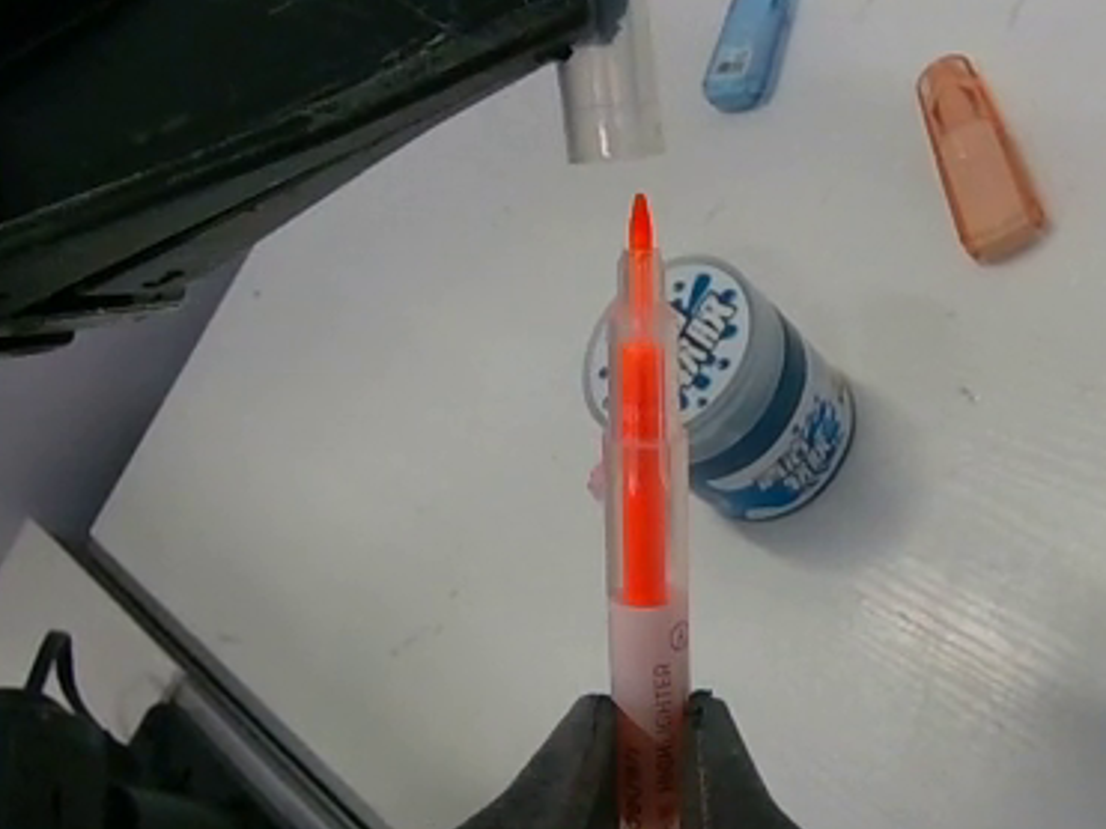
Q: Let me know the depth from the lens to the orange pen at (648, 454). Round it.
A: about 0.14 meters
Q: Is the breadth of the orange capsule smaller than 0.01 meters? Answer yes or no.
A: no
